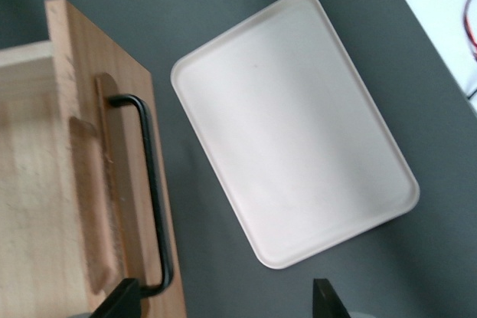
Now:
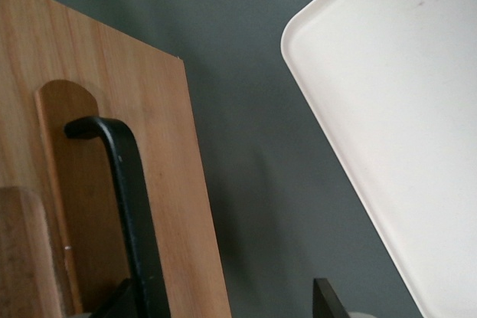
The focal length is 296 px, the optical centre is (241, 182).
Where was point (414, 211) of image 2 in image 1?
[253, 191]
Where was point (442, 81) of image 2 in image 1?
[267, 112]
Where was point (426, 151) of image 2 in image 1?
[259, 153]
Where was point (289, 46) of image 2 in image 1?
[177, 78]
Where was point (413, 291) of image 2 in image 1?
[253, 243]
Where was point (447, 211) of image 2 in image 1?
[271, 190]
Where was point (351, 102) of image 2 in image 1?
[217, 120]
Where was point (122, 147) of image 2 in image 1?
moved
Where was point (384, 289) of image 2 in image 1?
[237, 244]
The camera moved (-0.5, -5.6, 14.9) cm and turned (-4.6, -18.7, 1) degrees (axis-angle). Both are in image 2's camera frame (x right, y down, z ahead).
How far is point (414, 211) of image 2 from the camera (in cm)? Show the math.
In image 1: (253, 191)
Lens distortion: small
With the camera's turn undone = (253, 191) rotated by (4.6, 18.7, -1) degrees = (355, 166)
Disparity in x = 355 - 414 = -59 px
Pixels from centre = 355 - 241 = 114 px
Depth = (focal length * move right - pixels from centre * move ahead) / disparity = (296 * (-0.5) - 114 * 14.9) / (-59) = (-148 - 1698.6) / (-59) = -1846.6 / (-59) = 31.3 cm
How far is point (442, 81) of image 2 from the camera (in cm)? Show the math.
In image 1: (267, 112)
Lens distortion: small
With the camera's turn undone = (267, 112) rotated by (4.6, 18.7, -1) degrees = (371, 77)
Disparity in x = 371 - 442 = -71 px
Pixels from centre = 371 - 241 = 130 px
Depth = (focal length * move right - pixels from centre * move ahead) / disparity = (296 * (-0.5) - 130 * 14.9) / (-71) = (-148 - 1937) / (-71) = -2085 / (-71) = 29.4 cm
